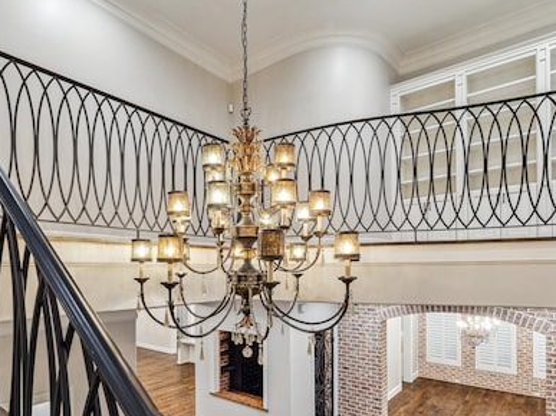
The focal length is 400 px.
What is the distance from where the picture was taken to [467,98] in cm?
525

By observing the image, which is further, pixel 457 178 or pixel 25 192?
pixel 457 178

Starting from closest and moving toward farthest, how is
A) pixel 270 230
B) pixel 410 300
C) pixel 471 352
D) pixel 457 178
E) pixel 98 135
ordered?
pixel 270 230, pixel 410 300, pixel 98 135, pixel 457 178, pixel 471 352

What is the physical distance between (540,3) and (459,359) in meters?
6.99

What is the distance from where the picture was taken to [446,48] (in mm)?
5663

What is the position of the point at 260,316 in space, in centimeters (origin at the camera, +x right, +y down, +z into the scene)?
(-26, 152, 538)

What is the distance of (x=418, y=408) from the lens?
749 centimetres

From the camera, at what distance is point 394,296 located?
10.6 feet

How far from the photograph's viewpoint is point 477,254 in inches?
119

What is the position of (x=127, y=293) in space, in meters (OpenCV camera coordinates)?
(-1.14, 0.65, 2.82)

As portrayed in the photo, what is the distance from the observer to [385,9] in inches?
194

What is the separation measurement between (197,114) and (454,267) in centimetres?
374

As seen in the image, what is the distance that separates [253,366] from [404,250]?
3539 millimetres

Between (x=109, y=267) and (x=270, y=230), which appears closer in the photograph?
(x=270, y=230)

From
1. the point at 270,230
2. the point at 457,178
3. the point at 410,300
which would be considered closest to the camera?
the point at 270,230

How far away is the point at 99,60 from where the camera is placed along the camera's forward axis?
4.22 meters

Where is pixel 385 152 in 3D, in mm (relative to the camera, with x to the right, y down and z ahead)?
(1291, -649, 5121)

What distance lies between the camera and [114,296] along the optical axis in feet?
8.99

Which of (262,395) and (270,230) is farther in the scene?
(262,395)

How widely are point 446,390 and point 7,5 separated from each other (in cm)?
965

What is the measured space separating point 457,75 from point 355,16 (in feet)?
4.68

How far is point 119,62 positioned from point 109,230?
1895 mm

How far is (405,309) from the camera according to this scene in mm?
5792
